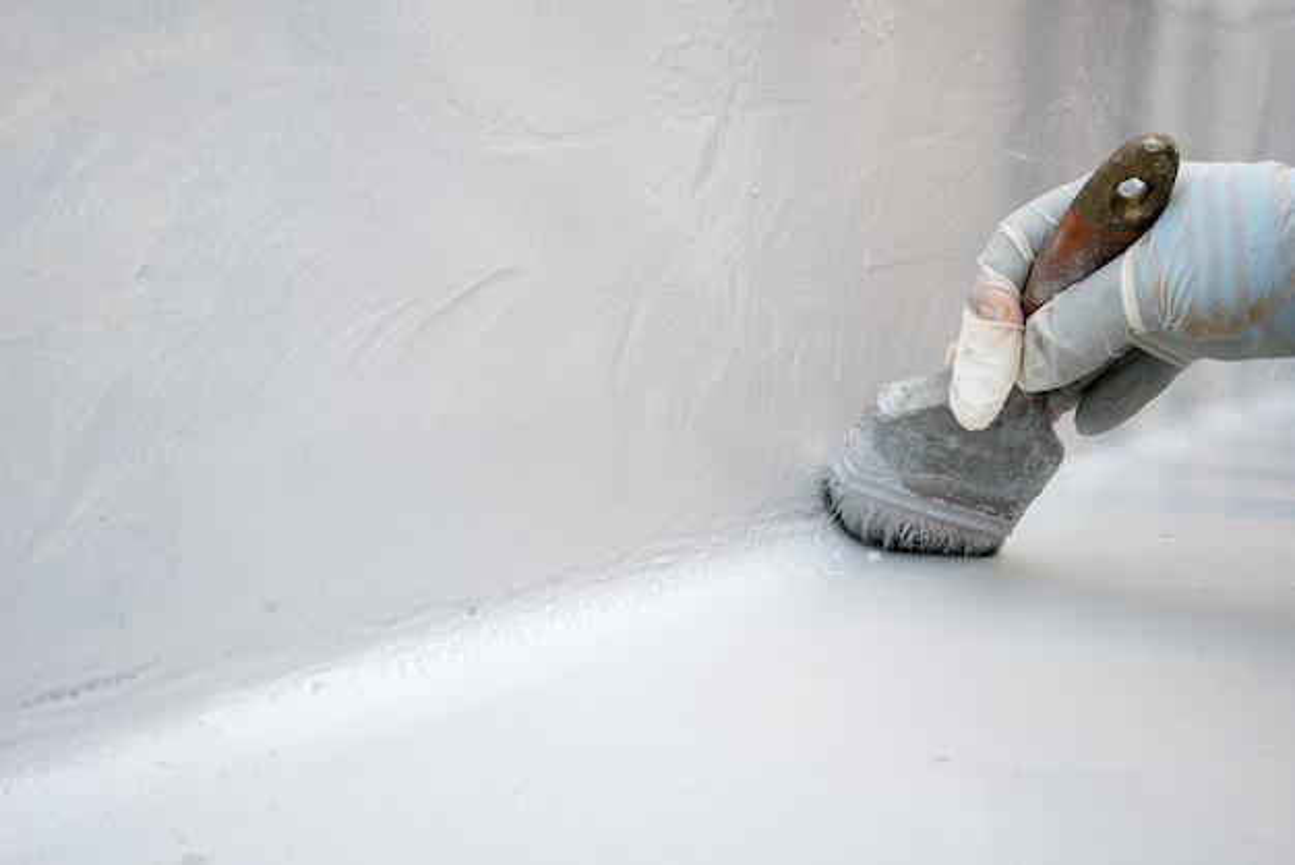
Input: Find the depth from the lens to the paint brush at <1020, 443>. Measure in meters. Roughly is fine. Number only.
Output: 0.72
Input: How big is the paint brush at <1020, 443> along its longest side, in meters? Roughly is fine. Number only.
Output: 0.18
